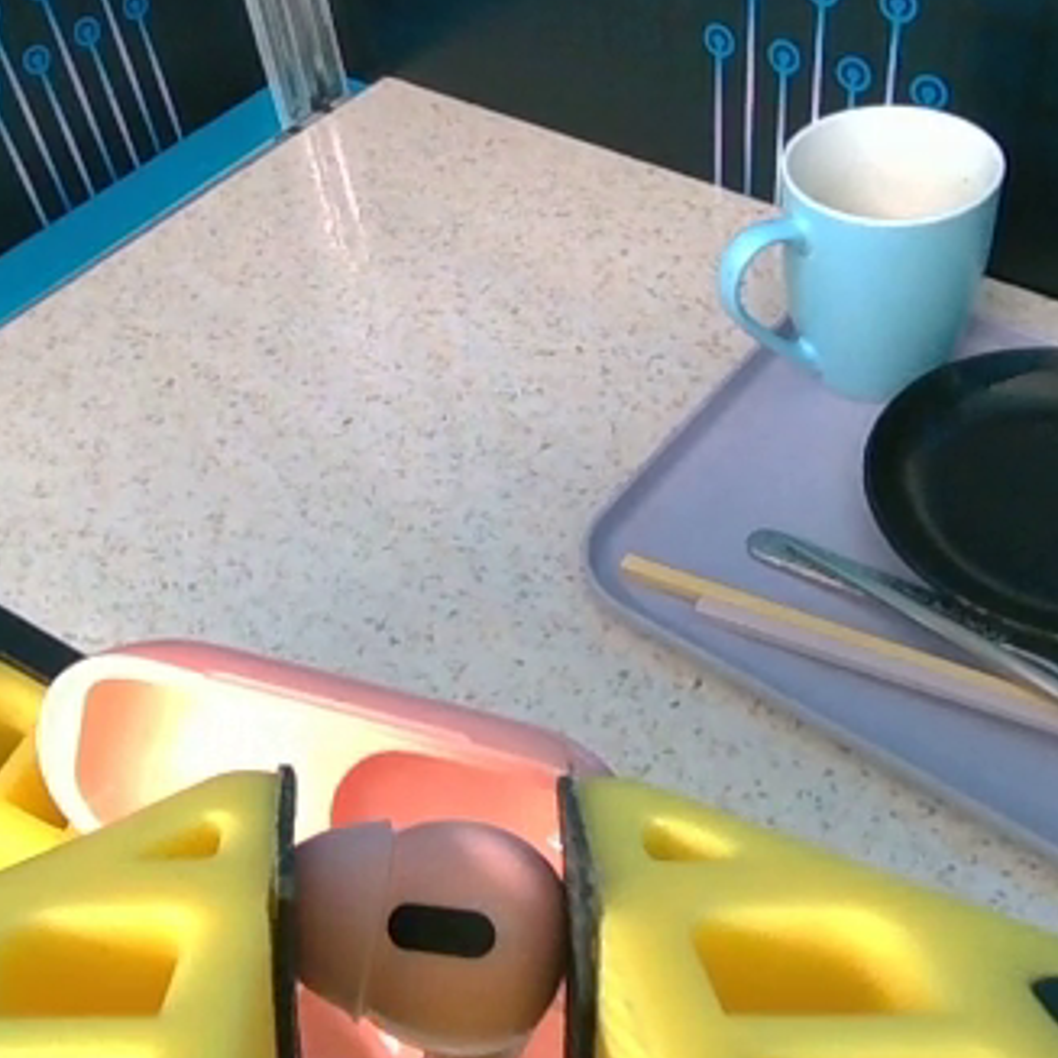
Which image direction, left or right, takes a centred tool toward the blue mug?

Right

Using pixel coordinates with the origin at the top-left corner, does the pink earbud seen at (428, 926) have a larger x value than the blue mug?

No

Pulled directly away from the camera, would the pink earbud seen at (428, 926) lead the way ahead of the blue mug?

No

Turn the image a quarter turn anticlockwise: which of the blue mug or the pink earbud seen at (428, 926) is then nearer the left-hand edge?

The blue mug

